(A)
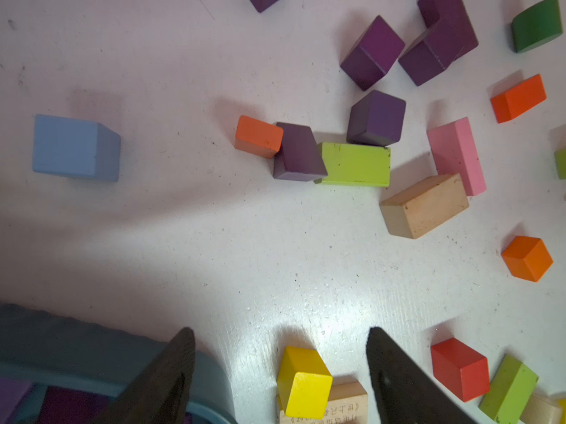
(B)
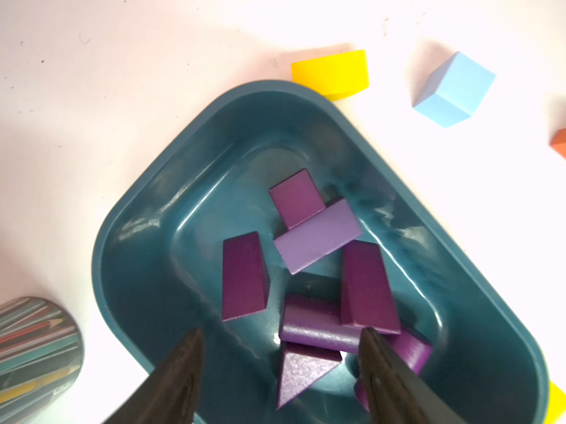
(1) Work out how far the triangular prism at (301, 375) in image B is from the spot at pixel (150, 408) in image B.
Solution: Somewhere around 133 mm.
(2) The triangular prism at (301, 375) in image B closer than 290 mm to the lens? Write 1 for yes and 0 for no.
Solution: 1
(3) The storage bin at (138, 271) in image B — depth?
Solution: Estimated at 157 mm.
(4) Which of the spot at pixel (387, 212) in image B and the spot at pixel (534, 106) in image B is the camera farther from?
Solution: The spot at pixel (534, 106) in image B is further away.
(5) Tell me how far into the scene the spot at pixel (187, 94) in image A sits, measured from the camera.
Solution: The camera is 169 mm from the spot at pixel (187, 94) in image A.
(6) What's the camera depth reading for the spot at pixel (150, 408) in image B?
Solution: Approximately 61 mm.
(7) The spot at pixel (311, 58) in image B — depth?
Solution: 180 mm from the camera.
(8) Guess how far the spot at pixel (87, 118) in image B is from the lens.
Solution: Estimated at 184 mm.
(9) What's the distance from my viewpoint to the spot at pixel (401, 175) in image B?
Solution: The spot at pixel (401, 175) in image B sits about 185 mm away.
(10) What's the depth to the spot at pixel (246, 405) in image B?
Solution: 169 mm or so.
